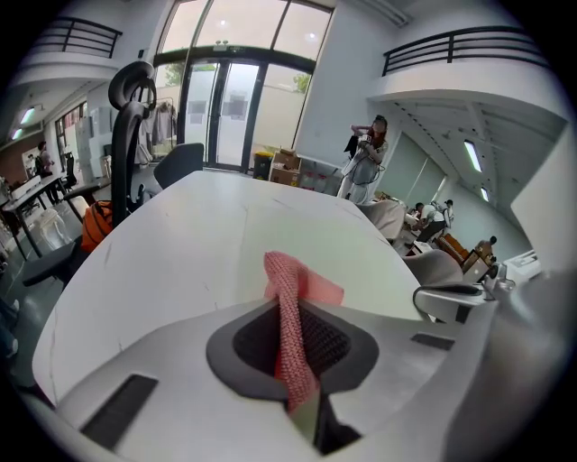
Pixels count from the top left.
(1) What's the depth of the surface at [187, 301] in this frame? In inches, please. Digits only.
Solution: 5.3
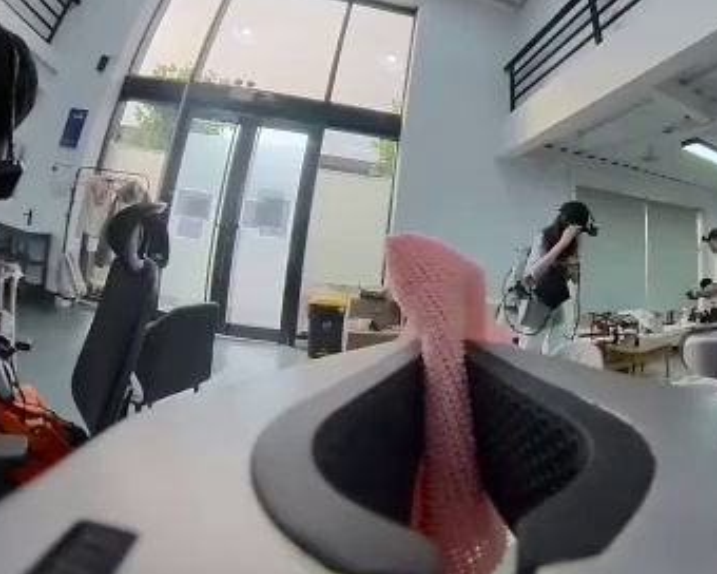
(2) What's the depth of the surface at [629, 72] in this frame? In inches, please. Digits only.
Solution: 48.1
